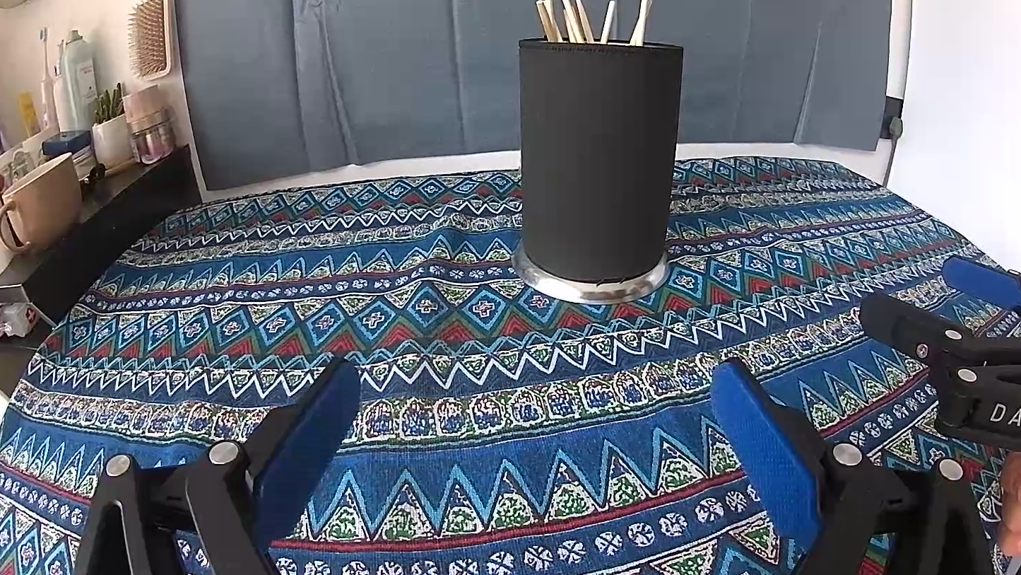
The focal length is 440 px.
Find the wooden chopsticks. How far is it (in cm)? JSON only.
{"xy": [584, 22], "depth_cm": 29.3}
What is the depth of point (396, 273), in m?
0.316
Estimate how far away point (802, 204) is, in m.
0.438
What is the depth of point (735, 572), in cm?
12.0
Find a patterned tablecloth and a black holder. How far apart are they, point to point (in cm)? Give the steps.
Patterned tablecloth: at (465, 416), depth ≈ 20.2 cm
Black holder: at (597, 161), depth ≈ 24.8 cm
Difference in the image plane ≈ 15.0 cm
Depth difference = 24.8 - 20.2 = 4.6 cm
Distance = sqrt(difference in the image plane^2 + depth difference^2) = sqrt(15.0^2 + 4.6^2) = 15.7 cm
